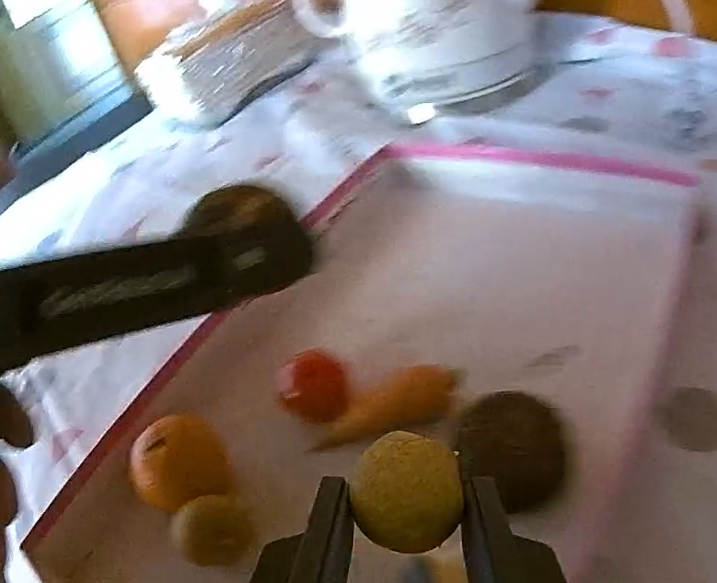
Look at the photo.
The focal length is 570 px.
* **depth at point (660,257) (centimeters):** 23.3
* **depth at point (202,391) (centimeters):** 25.1
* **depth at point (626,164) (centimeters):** 25.1
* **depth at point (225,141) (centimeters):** 52.3
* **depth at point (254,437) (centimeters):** 22.7
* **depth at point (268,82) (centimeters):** 59.9
